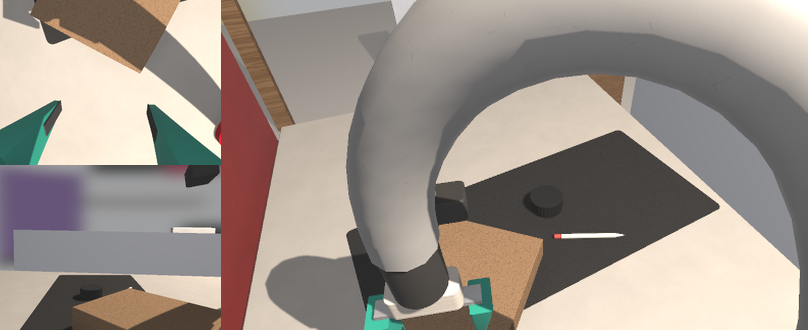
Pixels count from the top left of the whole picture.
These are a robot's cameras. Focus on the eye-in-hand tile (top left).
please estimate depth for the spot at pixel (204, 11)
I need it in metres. That's 0.216 metres.
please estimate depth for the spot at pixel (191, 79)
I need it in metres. That's 0.255 metres.
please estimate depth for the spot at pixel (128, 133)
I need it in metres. That's 0.292 metres.
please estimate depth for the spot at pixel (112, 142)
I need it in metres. That's 0.300 metres.
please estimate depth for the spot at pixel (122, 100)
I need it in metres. That's 0.269 metres.
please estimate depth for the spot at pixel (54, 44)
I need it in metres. That's 0.240 metres.
